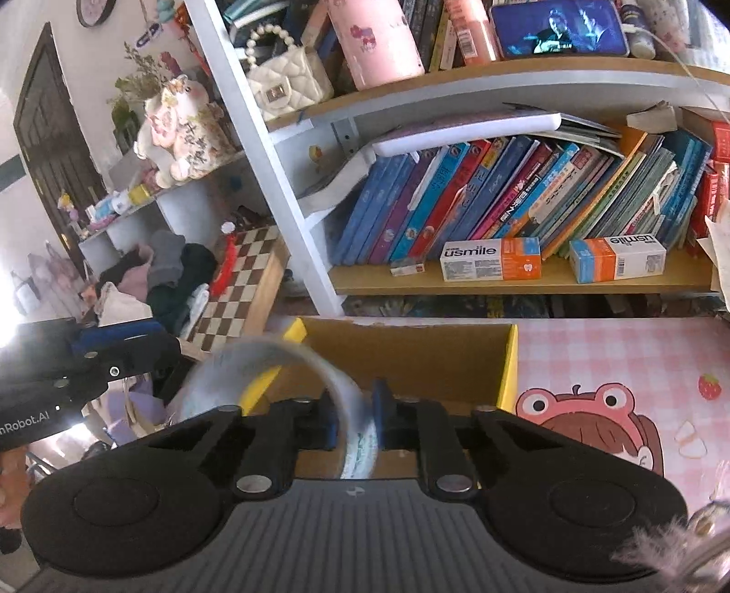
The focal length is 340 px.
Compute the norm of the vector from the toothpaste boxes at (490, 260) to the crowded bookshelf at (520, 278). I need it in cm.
5.2 centimeters

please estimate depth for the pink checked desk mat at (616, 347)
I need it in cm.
32.9 centimeters

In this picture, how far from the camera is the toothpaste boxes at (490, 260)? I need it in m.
0.443 meters

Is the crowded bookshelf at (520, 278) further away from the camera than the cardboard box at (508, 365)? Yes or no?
Yes

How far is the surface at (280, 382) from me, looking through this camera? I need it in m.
0.359 meters

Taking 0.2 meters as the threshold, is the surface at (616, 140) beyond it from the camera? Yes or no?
Yes

